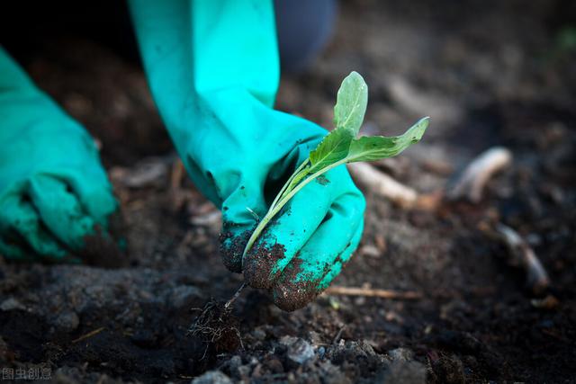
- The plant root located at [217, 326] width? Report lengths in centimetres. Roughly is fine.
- 3 centimetres
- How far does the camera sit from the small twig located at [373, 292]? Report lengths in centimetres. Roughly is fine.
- 47 centimetres
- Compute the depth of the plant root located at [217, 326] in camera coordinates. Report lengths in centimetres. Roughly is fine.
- 38 centimetres
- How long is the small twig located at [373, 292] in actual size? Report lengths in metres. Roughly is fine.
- 0.06 metres
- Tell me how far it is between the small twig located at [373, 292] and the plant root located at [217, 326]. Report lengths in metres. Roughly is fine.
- 0.12 metres
